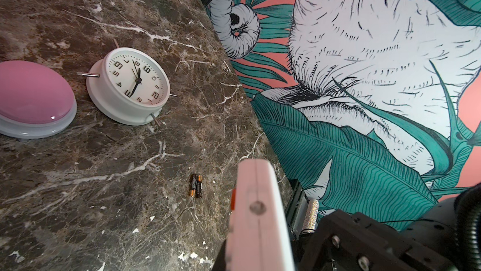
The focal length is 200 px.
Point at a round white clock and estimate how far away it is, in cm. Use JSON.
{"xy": [128, 92], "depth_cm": 30.2}
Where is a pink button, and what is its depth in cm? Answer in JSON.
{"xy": [26, 92], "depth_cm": 21.8}
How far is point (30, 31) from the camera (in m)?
0.265
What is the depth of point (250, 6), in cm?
66.7
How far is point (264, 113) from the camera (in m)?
0.765
